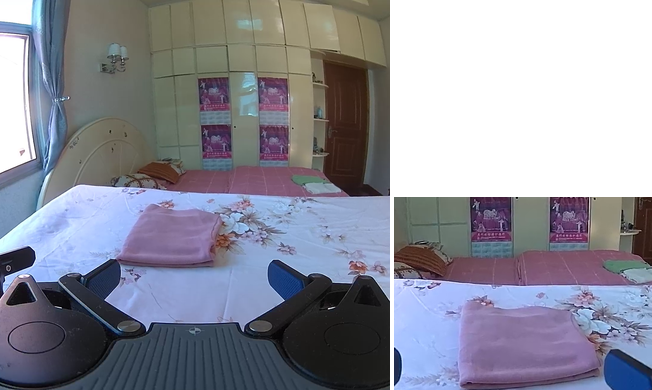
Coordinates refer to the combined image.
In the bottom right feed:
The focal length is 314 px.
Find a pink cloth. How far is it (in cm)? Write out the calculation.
Position in the image: (525, 345)
Opposite edges: (459, 344), (588, 340)
Size in pixels = √((588 - 459)² + (344 - 340)²) = 129 px
Real size ≈ 23.9 cm
Depth = focal length · real size / size in pixels = 314 · 23.9 / 129 = 58.2 cm
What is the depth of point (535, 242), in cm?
292.4
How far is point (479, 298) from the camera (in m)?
0.853
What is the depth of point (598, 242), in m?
2.946
